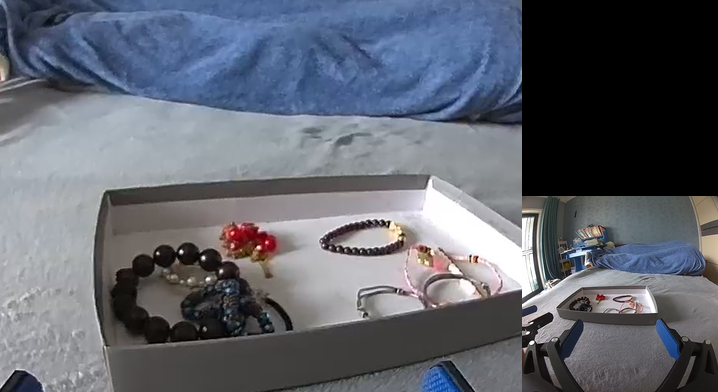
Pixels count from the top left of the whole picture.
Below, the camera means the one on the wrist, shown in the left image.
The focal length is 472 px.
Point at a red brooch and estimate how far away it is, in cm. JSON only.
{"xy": [248, 241], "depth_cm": 34.0}
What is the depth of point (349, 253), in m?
0.341
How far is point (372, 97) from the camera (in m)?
0.919
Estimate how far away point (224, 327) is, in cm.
24.4
